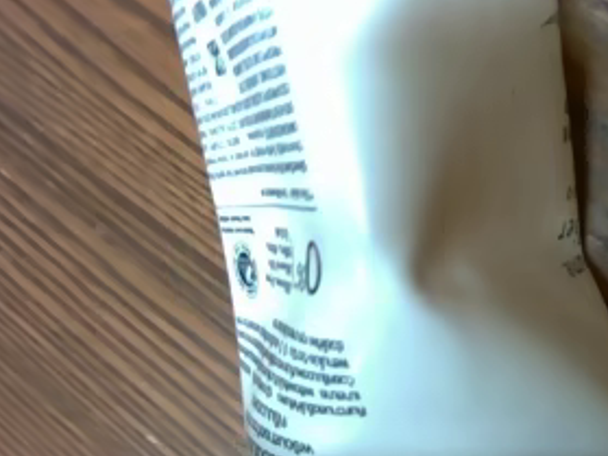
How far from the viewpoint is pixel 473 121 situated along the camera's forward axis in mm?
84

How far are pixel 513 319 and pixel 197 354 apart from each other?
84 millimetres

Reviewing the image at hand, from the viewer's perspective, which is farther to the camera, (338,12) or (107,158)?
(107,158)

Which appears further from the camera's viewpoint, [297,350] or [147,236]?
[147,236]

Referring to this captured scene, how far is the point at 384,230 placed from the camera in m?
0.080

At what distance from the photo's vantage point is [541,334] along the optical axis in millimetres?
81

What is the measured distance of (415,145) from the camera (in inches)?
3.17

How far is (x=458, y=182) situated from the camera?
0.083 metres

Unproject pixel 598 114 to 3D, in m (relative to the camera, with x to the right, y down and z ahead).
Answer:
(0.044, -0.017, 0.102)

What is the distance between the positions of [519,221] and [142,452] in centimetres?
10.9

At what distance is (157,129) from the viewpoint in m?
0.146

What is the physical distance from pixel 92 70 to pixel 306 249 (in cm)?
8.6

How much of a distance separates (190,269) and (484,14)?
0.082m

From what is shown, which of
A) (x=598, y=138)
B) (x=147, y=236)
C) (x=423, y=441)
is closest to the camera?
(x=423, y=441)

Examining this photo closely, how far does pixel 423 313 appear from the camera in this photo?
7.8cm

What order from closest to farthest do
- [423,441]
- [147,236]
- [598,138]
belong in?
[423,441]
[598,138]
[147,236]

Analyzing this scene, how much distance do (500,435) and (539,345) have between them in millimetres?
12

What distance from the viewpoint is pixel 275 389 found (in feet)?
0.288

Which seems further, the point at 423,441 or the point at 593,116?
the point at 593,116

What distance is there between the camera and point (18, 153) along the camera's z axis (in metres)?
0.166

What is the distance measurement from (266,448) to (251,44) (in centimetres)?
4.9

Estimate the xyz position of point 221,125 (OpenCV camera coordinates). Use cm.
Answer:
(-1.0, -1.3, 9.6)

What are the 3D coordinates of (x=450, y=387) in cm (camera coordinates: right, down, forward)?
(1.6, 1.8, 7.7)
